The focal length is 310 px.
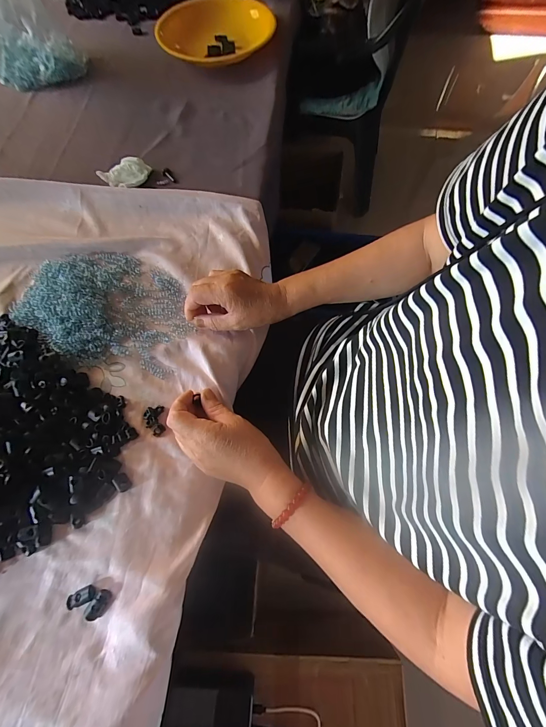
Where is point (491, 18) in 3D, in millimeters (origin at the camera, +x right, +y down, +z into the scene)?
(909, -1438, 1297)

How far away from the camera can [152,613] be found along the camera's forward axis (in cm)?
30.9

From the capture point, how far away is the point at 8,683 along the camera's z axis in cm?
29.6

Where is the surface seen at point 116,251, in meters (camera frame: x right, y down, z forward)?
(-0.241, -0.173, 0.481)

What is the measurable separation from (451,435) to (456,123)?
2.247 meters

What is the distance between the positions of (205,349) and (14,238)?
37.0 cm

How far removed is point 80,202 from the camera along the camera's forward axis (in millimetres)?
502

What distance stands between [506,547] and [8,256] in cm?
65.5

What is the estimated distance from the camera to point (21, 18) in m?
0.574

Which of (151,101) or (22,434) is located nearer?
(22,434)

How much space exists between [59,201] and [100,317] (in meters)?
0.244

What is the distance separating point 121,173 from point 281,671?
87.3 centimetres

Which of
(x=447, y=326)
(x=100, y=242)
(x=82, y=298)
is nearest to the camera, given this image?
(x=447, y=326)

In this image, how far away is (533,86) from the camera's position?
148.8 cm

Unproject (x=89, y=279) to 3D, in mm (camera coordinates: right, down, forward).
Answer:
(-264, -121, 449)

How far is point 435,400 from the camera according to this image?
249 millimetres

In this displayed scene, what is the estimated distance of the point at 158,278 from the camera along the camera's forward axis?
18.22 inches

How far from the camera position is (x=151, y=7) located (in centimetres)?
70.0

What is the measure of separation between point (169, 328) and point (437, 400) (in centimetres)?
34.4

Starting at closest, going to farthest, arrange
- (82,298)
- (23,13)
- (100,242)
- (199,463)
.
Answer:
1. (199,463)
2. (82,298)
3. (100,242)
4. (23,13)

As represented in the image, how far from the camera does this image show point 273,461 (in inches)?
13.23

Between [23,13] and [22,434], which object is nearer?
[22,434]

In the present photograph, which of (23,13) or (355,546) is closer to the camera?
(355,546)
